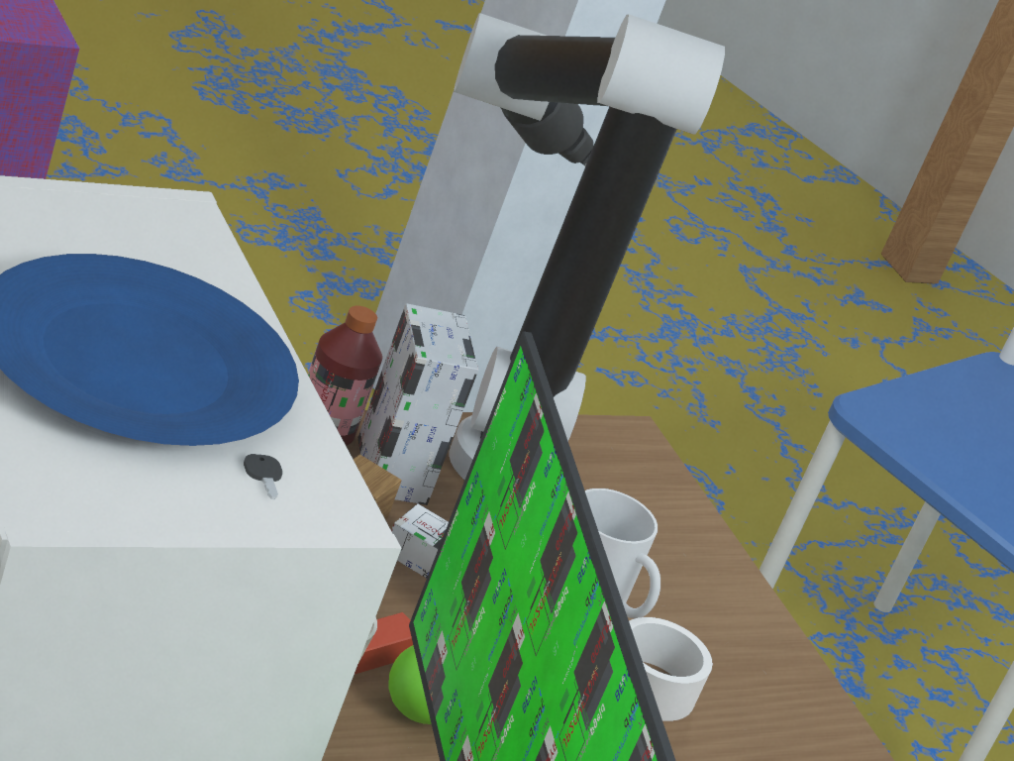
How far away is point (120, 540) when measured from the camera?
1.562 m

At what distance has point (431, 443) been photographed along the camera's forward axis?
2495 mm

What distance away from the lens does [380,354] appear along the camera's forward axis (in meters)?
2.548

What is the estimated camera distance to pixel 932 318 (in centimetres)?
465.8

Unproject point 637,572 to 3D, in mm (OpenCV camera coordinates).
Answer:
(127, 186, 2451)

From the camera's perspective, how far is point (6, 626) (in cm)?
156.1

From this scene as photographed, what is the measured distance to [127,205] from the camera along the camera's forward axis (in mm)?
1904

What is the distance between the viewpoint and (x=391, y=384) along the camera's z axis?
2507 mm

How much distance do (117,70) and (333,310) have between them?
2.431ft

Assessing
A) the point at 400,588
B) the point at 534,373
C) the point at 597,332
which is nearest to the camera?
the point at 534,373

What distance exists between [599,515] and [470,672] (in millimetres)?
523

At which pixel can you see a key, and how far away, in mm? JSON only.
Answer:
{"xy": [264, 471], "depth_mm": 1668}

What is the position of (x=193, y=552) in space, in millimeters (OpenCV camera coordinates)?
(-197, 108, 1583)

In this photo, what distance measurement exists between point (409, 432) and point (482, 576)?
0.499 meters

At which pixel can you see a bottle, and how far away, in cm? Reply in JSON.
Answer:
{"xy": [347, 370], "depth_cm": 252.0}

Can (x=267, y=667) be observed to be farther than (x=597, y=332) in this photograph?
No

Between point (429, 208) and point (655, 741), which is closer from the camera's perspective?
point (655, 741)

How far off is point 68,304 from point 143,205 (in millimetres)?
178

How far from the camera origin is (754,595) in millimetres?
2595
